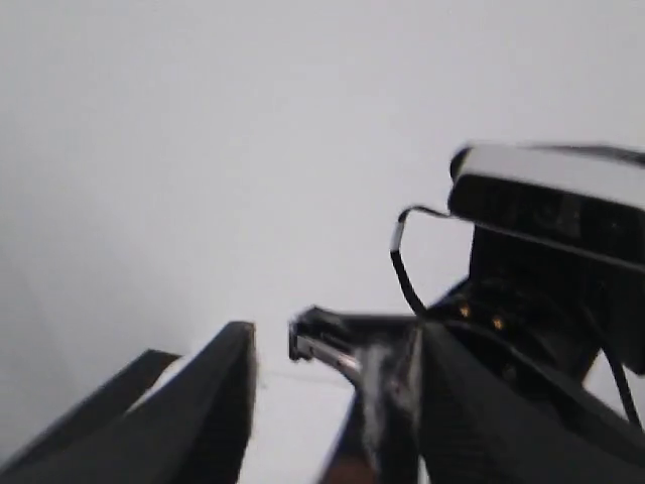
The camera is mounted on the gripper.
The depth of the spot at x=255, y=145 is 60.8 centimeters.
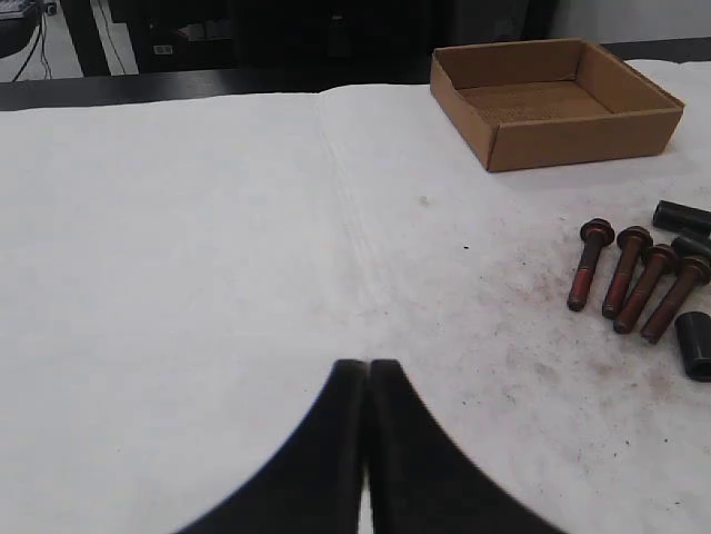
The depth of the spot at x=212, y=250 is 34.4 centimeters.
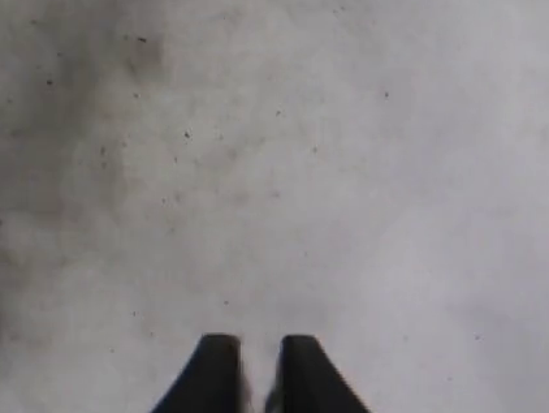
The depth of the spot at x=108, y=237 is 17.8 centimeters.
